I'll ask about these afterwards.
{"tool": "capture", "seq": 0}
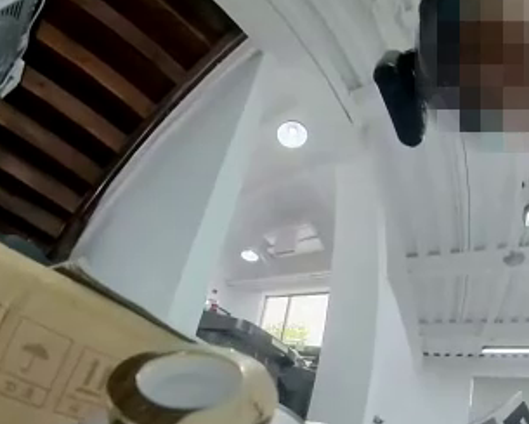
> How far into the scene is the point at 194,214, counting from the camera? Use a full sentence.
Along the camera's viewing axis, the point at 194,214 is 75 cm out.
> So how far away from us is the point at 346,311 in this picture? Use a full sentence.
The camera sees the point at 346,311 at a depth of 126 cm.
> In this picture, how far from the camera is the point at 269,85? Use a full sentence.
From the viewpoint of this photo, the point at 269,85 is 138 cm away.
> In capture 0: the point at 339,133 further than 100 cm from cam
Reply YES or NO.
YES.
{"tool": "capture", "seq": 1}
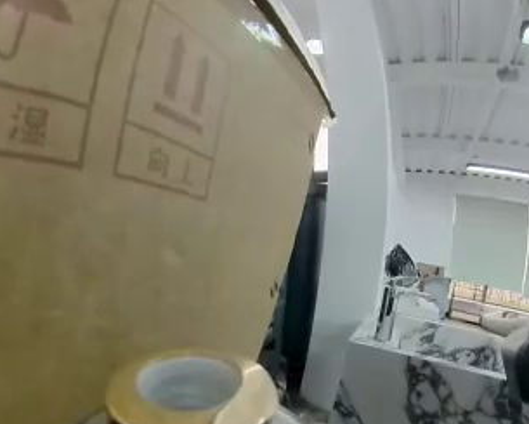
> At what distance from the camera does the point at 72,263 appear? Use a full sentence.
The distance between the lens and the point at 72,263 is 7 cm.
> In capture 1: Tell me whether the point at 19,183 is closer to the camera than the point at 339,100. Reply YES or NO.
YES.
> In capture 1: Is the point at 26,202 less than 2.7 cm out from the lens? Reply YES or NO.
NO.
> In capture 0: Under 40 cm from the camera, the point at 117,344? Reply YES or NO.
YES.
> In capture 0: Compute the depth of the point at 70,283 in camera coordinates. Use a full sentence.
In camera coordinates, the point at 70,283 has a depth of 18 cm.
